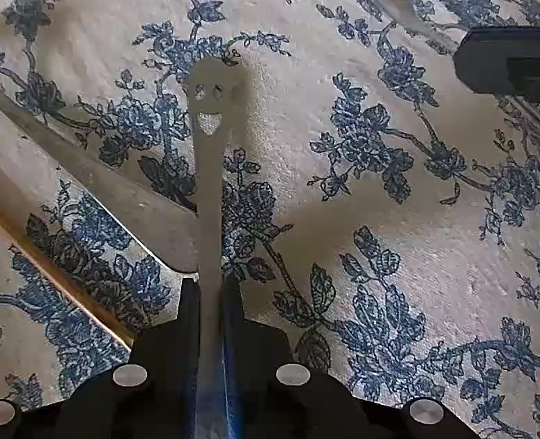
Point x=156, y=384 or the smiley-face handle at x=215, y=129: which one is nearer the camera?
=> point x=156, y=384
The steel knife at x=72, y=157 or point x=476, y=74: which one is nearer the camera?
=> point x=476, y=74
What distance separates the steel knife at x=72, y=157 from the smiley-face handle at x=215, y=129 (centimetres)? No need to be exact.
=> ~5 cm
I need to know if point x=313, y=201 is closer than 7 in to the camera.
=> yes
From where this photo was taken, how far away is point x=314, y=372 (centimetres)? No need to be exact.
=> ~8 cm
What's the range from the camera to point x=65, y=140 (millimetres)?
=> ~143 mm
